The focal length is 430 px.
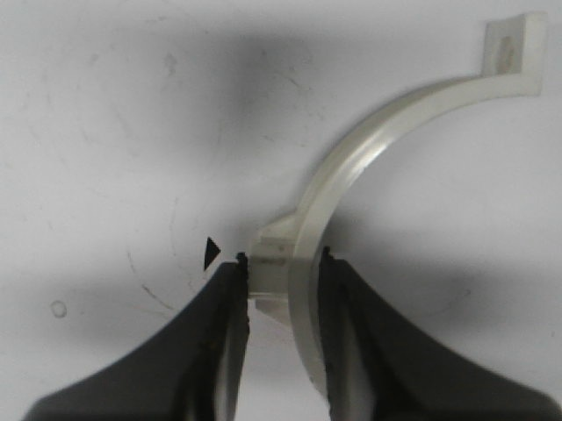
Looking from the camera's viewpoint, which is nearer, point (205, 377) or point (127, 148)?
point (205, 377)

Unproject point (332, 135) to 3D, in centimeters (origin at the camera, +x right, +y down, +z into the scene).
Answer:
(1.6, -1.7, 13.2)

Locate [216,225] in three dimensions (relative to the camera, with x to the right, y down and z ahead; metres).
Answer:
(-0.021, 0.011, 0.136)

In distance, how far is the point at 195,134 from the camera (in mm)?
130

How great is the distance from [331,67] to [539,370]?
0.126m

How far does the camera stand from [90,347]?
0.462 feet

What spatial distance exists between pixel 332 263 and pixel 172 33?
0.262ft

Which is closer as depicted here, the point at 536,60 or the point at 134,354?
the point at 134,354

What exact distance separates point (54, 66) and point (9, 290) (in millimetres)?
71

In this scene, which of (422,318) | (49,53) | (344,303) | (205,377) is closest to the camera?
(205,377)

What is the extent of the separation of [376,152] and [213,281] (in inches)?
2.29

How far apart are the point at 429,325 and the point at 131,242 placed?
0.333ft

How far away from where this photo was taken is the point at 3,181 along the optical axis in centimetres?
13.0

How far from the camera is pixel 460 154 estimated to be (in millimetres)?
136

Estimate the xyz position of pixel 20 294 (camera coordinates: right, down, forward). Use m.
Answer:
(-0.082, 0.032, 0.136)

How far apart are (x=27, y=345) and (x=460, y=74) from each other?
16.0cm

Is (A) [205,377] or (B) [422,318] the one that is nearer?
(A) [205,377]

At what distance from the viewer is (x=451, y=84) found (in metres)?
0.125

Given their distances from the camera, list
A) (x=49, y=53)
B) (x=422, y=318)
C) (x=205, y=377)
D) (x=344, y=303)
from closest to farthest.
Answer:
(x=205, y=377), (x=344, y=303), (x=49, y=53), (x=422, y=318)

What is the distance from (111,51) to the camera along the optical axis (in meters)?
0.125

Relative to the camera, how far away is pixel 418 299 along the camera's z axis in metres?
0.144

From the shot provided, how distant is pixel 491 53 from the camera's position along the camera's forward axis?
12.9cm

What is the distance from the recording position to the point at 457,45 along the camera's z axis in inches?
5.10
